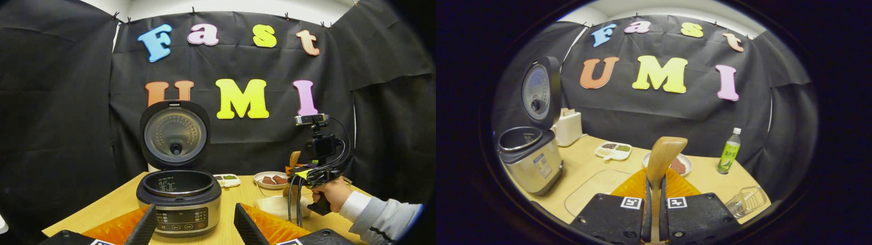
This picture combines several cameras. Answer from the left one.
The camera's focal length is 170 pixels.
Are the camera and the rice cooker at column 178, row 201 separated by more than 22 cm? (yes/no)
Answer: Yes.
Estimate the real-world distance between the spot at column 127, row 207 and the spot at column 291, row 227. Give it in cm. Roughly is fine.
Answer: 56 cm.
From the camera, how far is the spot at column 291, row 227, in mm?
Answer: 92 mm.
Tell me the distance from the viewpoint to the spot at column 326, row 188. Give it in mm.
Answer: 296 mm.
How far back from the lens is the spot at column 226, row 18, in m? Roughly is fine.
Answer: 1.07 m.
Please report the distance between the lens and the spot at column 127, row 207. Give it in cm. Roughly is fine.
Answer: 44 cm.
